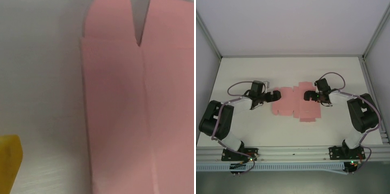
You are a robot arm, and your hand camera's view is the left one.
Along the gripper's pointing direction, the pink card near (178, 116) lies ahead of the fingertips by 6 centimetres.
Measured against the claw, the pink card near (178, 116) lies right.
